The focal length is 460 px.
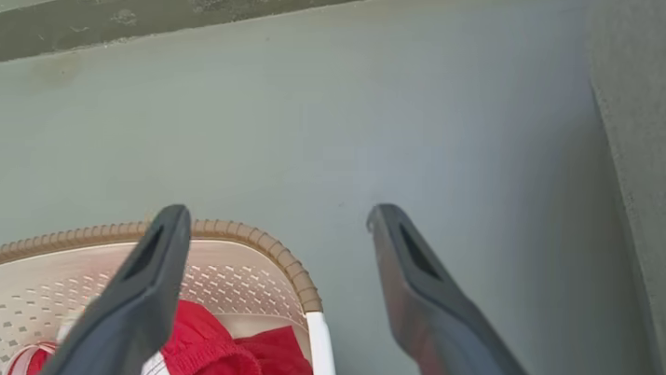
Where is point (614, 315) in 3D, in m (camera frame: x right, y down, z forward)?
(0.189, 0.087, 0.338)

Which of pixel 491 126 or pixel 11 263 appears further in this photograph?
pixel 491 126

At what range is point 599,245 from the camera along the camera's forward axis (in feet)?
1.184

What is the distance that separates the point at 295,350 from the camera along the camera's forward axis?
0.992ft

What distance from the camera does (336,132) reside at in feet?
1.446

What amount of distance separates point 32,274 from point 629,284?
41.6 centimetres

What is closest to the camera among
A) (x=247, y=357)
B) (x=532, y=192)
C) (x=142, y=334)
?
(x=142, y=334)

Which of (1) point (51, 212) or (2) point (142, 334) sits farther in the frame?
(1) point (51, 212)

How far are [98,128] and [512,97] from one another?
1.426ft

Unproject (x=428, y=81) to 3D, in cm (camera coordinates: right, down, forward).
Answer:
(8.9, -10.0, 45.0)

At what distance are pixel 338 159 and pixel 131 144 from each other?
233mm

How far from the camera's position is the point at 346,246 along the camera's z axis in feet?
1.272

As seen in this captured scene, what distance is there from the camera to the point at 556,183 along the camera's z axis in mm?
387

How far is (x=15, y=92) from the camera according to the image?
554 millimetres

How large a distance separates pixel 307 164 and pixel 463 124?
0.142m

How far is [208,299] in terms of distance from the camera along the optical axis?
1.013 ft

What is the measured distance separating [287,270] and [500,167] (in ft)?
0.765

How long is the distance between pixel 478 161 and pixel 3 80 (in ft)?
2.007

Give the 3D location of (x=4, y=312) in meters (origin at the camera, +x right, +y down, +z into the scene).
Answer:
(-0.249, 0.096, 0.313)

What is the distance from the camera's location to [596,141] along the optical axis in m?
0.397

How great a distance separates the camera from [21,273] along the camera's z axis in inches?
11.43

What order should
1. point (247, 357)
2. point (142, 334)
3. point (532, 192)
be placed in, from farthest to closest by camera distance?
point (532, 192)
point (247, 357)
point (142, 334)
